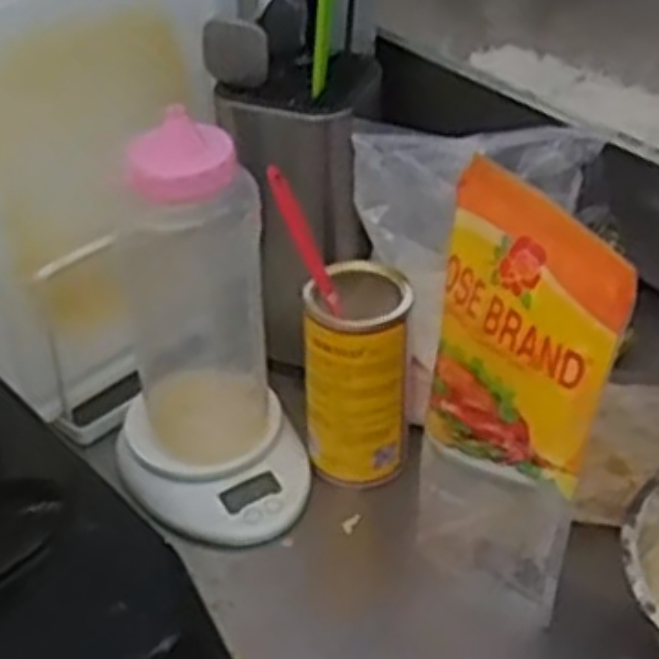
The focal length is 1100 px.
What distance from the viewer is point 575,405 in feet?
1.857

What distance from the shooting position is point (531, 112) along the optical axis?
0.899 m

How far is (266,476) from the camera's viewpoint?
29.29 inches

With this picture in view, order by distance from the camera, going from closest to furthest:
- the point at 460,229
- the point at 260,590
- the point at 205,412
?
the point at 460,229, the point at 260,590, the point at 205,412

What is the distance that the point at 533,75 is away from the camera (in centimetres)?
122.5

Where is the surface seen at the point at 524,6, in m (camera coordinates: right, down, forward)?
(0.212, -0.351, 1.184)

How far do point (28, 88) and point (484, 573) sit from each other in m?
0.416

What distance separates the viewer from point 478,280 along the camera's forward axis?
59.6 centimetres

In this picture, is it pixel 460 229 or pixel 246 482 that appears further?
pixel 246 482

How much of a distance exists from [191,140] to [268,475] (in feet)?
0.800

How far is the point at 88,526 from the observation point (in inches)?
22.91

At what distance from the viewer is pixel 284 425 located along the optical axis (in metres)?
0.780

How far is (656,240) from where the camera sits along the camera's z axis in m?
0.873

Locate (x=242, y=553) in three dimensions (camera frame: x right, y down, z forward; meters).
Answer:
(-0.056, 0.144, 0.713)

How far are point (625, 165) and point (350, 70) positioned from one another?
0.777ft

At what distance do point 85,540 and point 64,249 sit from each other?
0.247m

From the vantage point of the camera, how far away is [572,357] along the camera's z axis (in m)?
0.552

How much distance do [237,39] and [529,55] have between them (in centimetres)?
59.6

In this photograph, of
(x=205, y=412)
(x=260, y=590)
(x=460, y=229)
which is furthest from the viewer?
(x=205, y=412)

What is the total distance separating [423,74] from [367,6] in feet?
0.257

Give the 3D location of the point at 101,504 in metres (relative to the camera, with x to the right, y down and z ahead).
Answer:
(-0.123, 0.094, 0.603)

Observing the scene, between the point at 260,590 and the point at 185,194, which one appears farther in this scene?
the point at 260,590

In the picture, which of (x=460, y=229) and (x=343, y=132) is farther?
(x=343, y=132)
